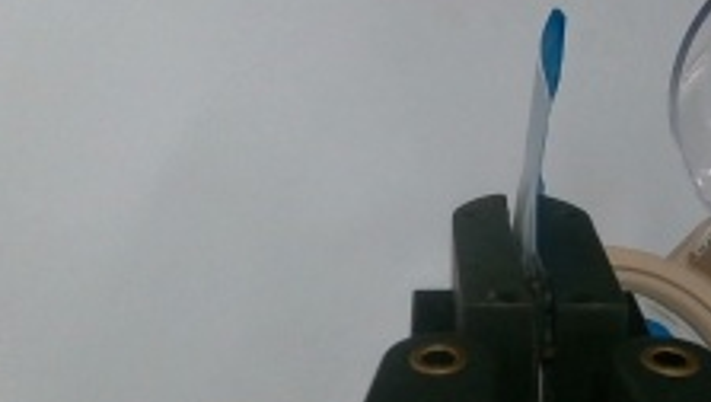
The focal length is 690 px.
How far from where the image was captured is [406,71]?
12.18 inches

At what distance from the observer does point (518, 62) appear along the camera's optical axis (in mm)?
313

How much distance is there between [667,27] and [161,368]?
27.1 centimetres

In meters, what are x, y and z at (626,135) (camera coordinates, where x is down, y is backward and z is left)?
(-0.029, -0.293, -0.119)

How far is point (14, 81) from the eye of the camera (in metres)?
0.30

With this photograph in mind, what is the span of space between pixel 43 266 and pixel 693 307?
8.68 inches

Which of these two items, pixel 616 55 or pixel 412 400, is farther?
pixel 616 55

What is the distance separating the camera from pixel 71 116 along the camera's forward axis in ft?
0.98

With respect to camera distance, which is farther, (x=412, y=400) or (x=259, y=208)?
(x=259, y=208)

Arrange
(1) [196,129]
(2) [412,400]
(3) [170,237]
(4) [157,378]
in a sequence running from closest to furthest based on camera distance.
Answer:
(2) [412,400]
(4) [157,378]
(3) [170,237]
(1) [196,129]

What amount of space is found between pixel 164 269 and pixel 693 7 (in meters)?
0.27

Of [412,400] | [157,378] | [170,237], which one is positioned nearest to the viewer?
[412,400]

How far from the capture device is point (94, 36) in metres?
0.32

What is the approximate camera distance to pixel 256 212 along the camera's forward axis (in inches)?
10.88

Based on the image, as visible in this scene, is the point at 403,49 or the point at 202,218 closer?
the point at 202,218

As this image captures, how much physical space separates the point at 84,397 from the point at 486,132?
182mm

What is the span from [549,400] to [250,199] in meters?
0.21

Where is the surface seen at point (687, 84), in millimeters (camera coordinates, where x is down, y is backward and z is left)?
(-23, -129, -65)

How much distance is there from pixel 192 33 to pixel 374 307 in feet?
0.48

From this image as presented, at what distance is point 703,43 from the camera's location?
11.9 centimetres

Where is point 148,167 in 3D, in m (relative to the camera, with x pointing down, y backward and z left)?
(-0.012, -0.286, 0.078)

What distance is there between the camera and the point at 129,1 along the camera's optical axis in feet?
1.07

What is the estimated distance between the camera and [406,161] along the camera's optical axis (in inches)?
11.32
